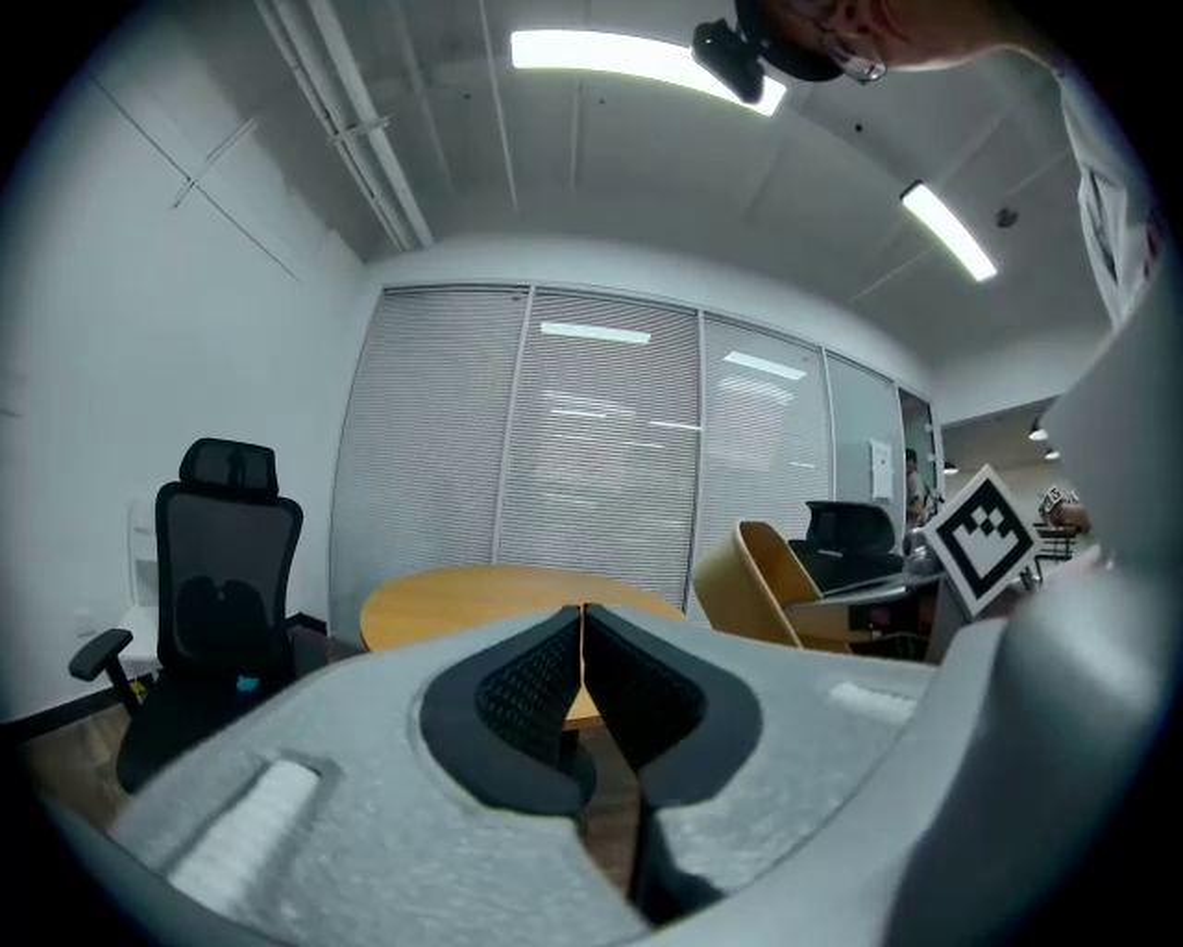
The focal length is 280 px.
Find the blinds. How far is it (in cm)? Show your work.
Location: (594, 463)
Edge pixels: (509, 433), (697, 458)
Apparent span = √((697 − 509)² + (458 − 433)²) = 190 px
Real span ≈ 109.0 cm
Distance = focal length × real span / apparent span = 280 × 109.0 / 190 = 160.6 cm
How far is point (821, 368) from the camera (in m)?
1.75
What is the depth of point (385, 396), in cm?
145.1
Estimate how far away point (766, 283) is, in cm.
176.2
